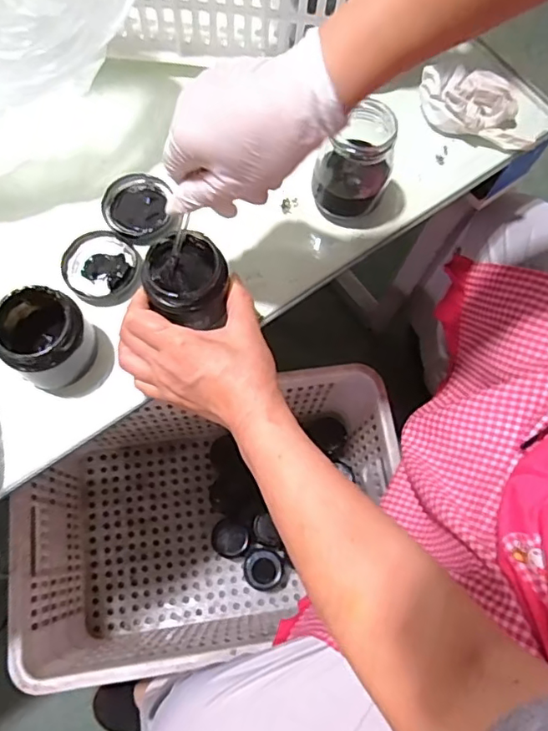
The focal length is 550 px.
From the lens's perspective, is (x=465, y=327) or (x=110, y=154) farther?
(x=465, y=327)

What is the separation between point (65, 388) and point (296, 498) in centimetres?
22.2

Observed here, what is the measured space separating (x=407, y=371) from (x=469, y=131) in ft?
2.101

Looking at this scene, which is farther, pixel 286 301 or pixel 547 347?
pixel 547 347

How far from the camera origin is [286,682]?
49.3cm

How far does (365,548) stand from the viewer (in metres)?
0.314

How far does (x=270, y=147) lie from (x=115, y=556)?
0.847 metres

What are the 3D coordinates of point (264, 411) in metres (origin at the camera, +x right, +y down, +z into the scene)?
(-0.007, 0.032, 0.388)

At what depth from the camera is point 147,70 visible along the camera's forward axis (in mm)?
550

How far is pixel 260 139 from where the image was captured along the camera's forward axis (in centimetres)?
30.5

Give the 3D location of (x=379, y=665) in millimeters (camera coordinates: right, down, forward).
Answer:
(52, 148, 277)

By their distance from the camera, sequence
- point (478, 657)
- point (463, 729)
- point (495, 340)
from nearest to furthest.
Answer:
1. point (463, 729)
2. point (478, 657)
3. point (495, 340)

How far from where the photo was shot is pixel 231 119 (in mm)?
308

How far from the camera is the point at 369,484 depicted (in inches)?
34.73

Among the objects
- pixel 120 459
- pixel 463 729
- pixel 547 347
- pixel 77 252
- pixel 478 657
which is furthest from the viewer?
pixel 120 459

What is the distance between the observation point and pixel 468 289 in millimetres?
718

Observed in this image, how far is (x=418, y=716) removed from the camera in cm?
25.8

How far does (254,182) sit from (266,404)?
15.1cm

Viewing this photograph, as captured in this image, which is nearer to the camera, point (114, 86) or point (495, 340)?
point (114, 86)

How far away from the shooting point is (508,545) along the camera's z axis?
18.95 inches

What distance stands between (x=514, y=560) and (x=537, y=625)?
0.051 m

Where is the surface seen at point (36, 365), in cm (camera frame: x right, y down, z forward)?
(-17.3, 0.0, 39.8)
